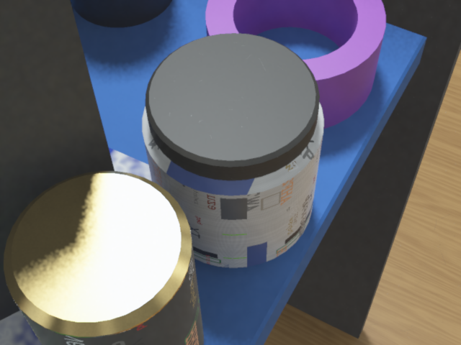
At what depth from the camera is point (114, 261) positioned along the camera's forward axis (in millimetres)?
278

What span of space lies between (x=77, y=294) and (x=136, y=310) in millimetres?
23

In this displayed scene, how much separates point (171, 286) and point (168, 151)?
77 mm

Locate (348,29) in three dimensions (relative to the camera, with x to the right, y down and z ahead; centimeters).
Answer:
(7.6, -9.3, 46.8)

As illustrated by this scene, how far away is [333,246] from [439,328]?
0.33 meters

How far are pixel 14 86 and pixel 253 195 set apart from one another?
11.9 cm

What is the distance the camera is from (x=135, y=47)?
0.49 m

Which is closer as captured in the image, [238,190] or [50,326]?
[50,326]

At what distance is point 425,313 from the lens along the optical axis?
4.099ft

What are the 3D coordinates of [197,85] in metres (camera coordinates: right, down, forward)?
(-0.016, -0.041, 0.343)

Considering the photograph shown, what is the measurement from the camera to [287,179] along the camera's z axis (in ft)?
1.10

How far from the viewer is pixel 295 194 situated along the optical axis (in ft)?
1.16

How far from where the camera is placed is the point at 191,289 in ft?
0.98

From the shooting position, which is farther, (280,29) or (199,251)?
(280,29)

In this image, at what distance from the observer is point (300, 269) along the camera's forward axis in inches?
16.26

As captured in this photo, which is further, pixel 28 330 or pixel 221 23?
pixel 221 23

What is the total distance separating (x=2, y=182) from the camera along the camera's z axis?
303 mm
